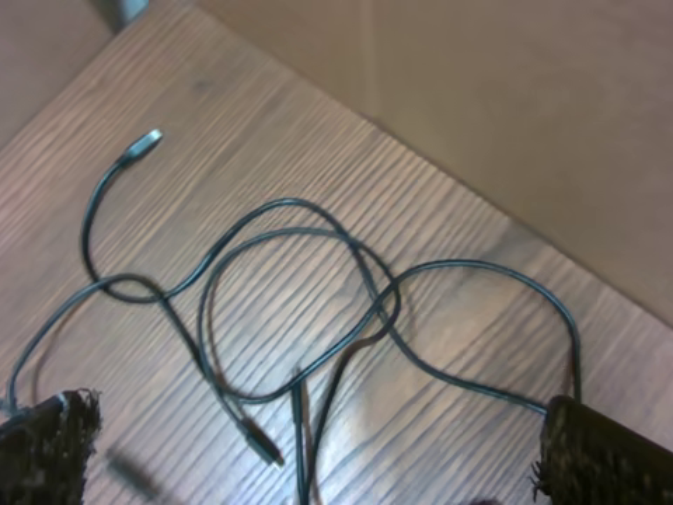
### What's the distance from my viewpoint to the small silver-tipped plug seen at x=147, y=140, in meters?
Maybe 0.370 meters.

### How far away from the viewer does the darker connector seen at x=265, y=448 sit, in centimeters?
30.6 centimeters.

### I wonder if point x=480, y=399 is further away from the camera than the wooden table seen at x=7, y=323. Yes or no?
no

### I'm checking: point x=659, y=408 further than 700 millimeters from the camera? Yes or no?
no

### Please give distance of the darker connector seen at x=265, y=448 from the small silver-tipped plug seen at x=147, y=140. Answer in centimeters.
Around 25.7 centimeters.

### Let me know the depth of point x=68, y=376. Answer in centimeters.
The camera is 33.3 centimeters from point x=68, y=376.

